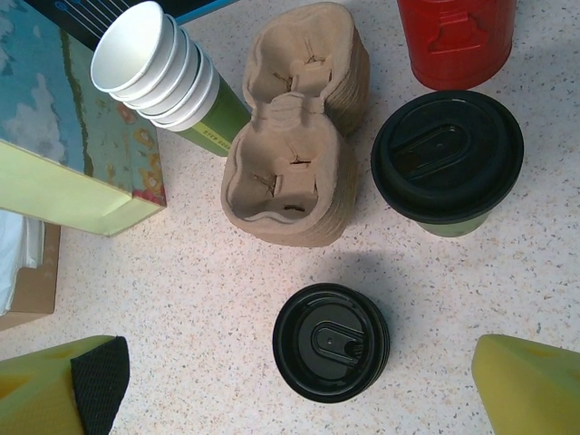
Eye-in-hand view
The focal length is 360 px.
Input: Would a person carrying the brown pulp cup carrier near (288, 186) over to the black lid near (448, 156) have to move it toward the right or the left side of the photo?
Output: right
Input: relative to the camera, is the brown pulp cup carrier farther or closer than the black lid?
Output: farther
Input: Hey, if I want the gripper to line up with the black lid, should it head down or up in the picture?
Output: up
